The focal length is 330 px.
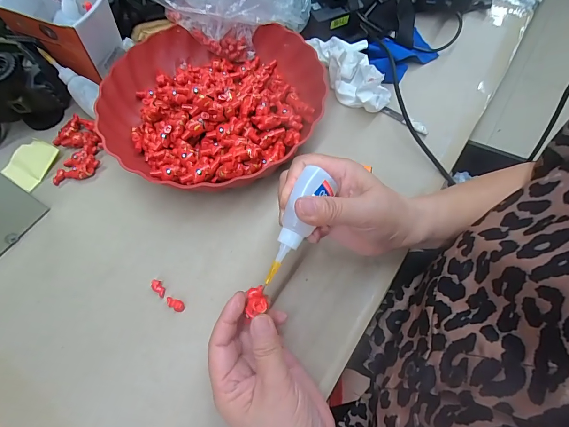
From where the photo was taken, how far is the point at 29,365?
0.279 m

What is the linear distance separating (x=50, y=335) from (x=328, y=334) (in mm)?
246

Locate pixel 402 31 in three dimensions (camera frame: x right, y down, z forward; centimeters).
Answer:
(15.8, -24.5, 44.3)

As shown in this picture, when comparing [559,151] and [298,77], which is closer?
[559,151]

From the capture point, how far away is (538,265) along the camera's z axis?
180 mm

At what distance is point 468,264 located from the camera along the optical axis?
22.8cm

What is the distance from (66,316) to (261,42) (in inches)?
14.64

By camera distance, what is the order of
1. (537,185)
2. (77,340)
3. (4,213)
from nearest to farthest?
(537,185)
(77,340)
(4,213)

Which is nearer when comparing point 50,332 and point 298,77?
point 50,332

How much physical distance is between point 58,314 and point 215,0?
1.180 feet

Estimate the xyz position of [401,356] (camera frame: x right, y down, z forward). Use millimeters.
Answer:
(86, 106, 244)

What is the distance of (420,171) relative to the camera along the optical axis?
1.189 feet

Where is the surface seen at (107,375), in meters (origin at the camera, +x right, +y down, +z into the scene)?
(-0.147, 0.134, 0.273)

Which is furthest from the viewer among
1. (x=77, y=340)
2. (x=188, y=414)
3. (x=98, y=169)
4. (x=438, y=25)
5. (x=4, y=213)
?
(x=438, y=25)

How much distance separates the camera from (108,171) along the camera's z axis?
371 mm

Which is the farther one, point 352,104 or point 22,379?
point 352,104

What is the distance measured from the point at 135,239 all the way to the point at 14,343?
131 mm

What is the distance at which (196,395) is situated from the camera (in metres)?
0.267

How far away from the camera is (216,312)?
29.9 cm

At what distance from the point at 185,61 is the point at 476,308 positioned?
0.433 meters

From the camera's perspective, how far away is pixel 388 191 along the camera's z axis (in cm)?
25.2

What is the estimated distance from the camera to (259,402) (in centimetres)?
21.8

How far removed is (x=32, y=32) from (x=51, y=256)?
0.250 meters
